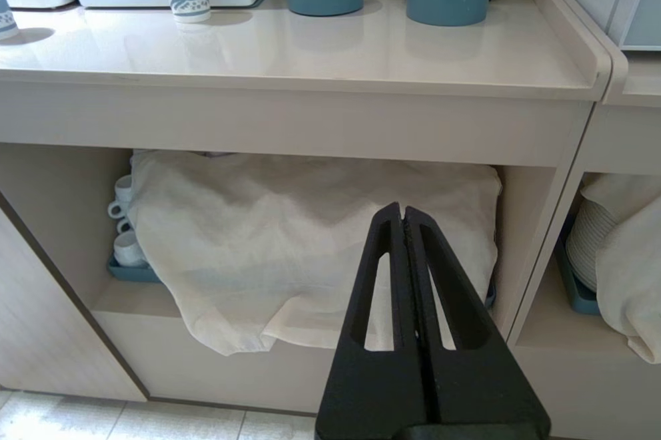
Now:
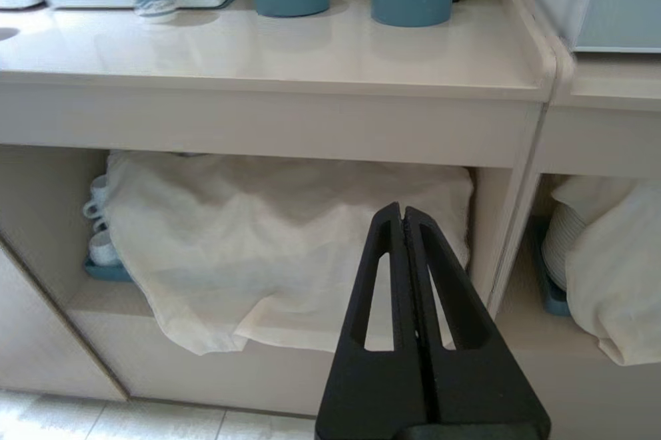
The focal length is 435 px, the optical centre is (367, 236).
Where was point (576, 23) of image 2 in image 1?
[623, 22]
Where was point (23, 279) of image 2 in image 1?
[51, 280]
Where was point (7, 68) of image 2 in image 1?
[51, 68]
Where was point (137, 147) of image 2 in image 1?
[177, 147]
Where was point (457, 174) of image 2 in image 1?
[486, 173]
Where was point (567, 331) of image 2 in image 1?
[595, 329]
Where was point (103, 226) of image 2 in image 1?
[127, 226]
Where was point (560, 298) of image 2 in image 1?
[589, 297]
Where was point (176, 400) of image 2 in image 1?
[197, 401]
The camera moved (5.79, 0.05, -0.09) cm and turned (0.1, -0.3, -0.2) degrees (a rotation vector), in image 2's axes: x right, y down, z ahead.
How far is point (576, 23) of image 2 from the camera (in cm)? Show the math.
In image 1: (623, 22)
Lens distortion: small
Corrected for the turn = (623, 22) rotated by (-0.1, 0.3, 0.2) degrees = (627, 23)
Shift in x = 627 - 576 = 51 px
Pixels from centre = 627 - 367 = 260 px
Depth = (focal length · move right - pixels from centre · move ahead) / shift = (435 · 5.79 - 260 · (-0.09)) / 51 = (2518.65 - (-23.4)) / 51 = 2542.05 / 51 = 49.8 cm
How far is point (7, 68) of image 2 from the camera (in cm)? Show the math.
In image 1: (51, 68)
Lens distortion: small
Corrected for the turn = (51, 68) rotated by (-0.1, 0.3, 0.2) degrees = (55, 68)
Shift in x = 55 - 7 = 48 px
Pixels from centre = 55 - 367 = -312 px
Depth = (focal length · move right - pixels from centre · move ahead) / shift = (435 · 5.79 - (-312) · (-0.09)) / 48 = (2518.65 - 28.08) / 48 = 2490.57 / 48 = 51.9 cm
